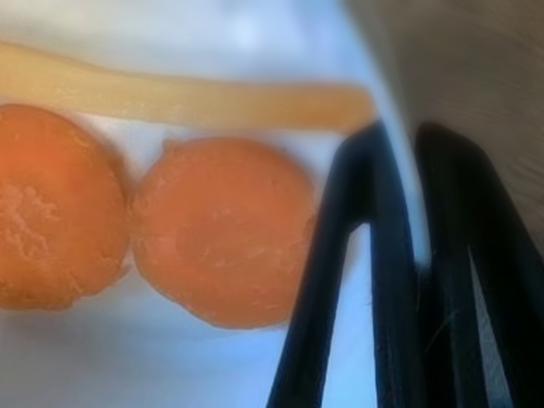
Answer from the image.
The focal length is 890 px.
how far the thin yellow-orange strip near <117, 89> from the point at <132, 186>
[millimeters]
18 mm
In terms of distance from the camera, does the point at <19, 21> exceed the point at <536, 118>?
No
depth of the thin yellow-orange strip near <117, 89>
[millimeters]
141 mm
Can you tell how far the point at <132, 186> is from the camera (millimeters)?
151 mm
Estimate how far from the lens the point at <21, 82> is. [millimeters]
145 mm
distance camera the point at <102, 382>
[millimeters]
160 mm
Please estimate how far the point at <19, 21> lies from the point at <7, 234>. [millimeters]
36 mm
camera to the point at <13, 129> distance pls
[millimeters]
150 mm
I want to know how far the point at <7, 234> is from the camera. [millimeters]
155 mm
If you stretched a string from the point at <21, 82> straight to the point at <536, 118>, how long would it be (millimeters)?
522 mm
